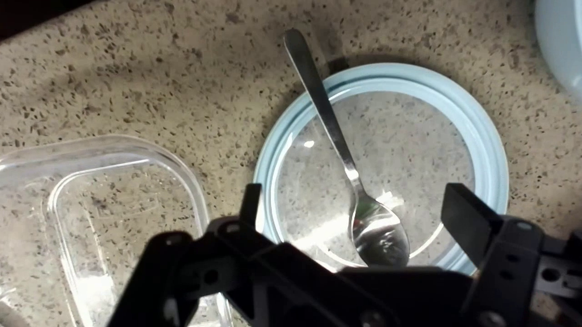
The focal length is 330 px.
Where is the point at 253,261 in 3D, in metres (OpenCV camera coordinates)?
(-0.011, 0.027, 0.094)

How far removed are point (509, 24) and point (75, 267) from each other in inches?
14.30

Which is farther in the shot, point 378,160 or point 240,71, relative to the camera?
point 378,160

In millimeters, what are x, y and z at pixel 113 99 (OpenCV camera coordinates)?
(-121, -44, 226)

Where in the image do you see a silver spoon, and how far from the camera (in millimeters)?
[329,118], 230 millimeters

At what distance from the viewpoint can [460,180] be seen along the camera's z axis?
26.1 cm

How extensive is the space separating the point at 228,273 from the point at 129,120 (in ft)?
0.524

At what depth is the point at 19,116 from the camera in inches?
8.71

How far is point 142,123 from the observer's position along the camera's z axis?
9.06 inches

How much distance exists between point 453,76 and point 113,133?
246 mm

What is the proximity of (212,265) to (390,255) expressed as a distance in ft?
0.604

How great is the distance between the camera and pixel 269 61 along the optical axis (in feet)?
0.763

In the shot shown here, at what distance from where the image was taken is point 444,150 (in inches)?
10.05

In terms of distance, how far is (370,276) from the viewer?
9.4cm

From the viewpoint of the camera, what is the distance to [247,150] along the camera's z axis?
0.241 m

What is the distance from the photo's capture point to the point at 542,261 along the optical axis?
0.350 ft

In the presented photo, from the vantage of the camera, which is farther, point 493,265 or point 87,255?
point 87,255

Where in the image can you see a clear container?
[122,147]
